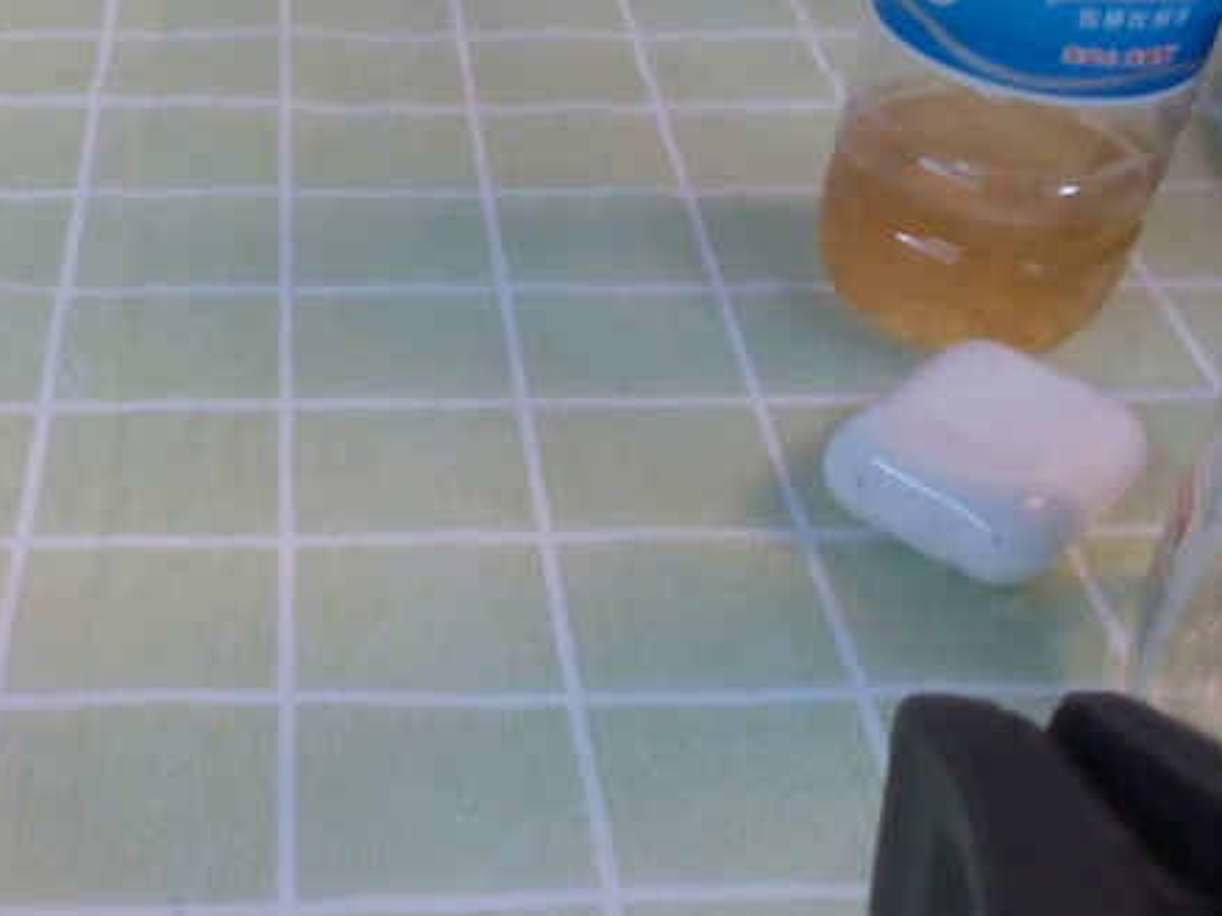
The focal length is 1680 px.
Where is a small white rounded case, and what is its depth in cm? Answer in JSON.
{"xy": [989, 458], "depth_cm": 30.1}
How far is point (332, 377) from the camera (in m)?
0.345
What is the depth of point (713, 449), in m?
0.331
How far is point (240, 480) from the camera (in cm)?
32.1
